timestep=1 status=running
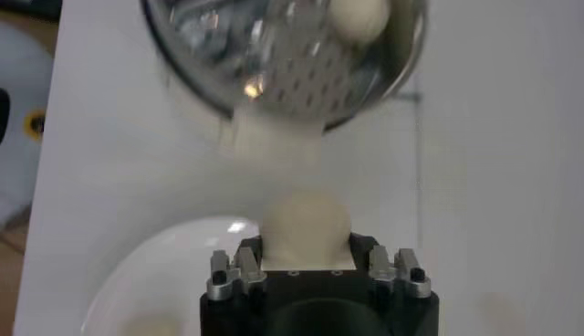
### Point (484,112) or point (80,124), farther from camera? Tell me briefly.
It's point (484,112).

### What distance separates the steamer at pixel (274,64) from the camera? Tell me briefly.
I'd estimate 334 mm.

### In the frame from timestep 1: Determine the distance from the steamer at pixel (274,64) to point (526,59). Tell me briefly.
Straight line: 555 mm.

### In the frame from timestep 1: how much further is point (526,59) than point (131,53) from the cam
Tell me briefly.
By about 170 mm.

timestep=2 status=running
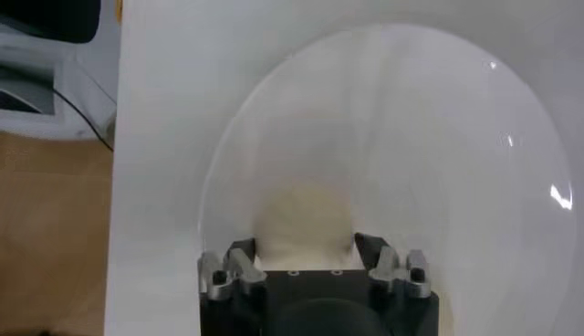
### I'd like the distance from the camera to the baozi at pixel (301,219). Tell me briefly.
235 mm or so.

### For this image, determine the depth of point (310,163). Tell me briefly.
Around 237 mm.

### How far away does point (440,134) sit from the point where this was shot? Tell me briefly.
It's roughly 251 mm from the lens.

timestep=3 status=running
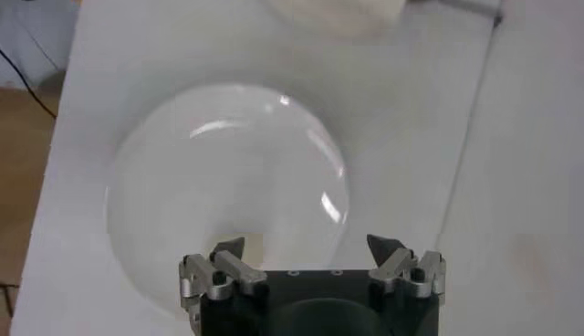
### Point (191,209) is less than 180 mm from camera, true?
no

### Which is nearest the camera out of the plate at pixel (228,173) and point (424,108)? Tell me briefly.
The plate at pixel (228,173), by the look of it.

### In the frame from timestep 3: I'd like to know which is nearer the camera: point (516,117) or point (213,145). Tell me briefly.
Point (213,145) is closest.

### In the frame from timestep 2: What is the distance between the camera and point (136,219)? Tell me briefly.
I'd say 225 mm.

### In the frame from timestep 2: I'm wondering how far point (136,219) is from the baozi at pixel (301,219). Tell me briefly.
Straight line: 125 mm.

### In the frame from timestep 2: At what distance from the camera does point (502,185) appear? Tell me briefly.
It's about 259 mm away.

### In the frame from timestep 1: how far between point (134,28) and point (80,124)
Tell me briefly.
157 mm

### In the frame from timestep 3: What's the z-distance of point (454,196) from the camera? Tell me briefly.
I'd say 525 mm.

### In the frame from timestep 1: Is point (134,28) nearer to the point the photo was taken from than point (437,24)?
yes

